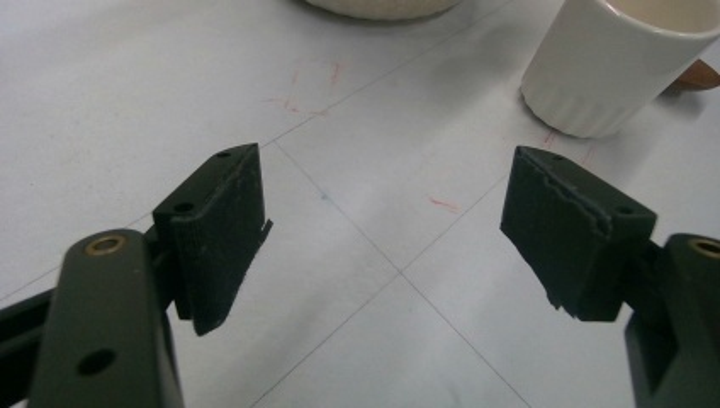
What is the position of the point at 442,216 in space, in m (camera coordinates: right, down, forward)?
(0.039, 0.006, 0.176)

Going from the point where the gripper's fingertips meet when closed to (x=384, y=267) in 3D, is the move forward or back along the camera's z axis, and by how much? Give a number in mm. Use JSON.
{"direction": "forward", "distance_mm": 53}

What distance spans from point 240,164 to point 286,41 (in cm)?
16.2

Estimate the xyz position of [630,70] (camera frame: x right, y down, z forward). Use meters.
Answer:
(0.120, -0.059, 0.162)

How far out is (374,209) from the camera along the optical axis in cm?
17.5

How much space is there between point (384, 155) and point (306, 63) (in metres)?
0.080

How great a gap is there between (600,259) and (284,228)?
4.83 inches

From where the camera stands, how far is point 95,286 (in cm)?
6.3

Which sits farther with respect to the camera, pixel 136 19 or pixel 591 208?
pixel 136 19

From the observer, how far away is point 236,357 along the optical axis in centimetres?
13.7

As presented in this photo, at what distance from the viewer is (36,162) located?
0.562 feet

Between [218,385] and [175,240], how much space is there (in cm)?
8.2

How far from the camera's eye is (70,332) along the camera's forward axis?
0.178ft

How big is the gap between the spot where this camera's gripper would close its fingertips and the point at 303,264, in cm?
6.6

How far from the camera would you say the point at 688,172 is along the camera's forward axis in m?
0.202

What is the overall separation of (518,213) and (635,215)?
0.034 metres

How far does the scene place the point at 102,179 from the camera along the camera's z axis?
170mm

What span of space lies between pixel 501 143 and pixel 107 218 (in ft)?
0.647

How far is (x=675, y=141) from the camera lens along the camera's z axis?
0.213m

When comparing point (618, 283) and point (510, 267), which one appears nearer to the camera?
point (618, 283)

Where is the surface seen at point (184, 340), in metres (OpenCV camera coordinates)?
(-0.066, 0.051, 0.138)

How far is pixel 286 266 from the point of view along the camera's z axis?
0.157 m

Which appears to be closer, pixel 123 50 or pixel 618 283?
pixel 618 283

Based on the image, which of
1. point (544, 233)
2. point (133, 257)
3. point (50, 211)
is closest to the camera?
point (133, 257)

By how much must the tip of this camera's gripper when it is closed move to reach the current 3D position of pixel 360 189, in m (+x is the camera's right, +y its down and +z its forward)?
(-0.004, -0.003, 0.072)

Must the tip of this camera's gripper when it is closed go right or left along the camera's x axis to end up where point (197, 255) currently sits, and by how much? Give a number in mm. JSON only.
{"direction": "left", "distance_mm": 38}

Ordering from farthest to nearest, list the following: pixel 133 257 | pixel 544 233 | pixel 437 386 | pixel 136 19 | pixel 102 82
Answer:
1. pixel 136 19
2. pixel 102 82
3. pixel 437 386
4. pixel 544 233
5. pixel 133 257
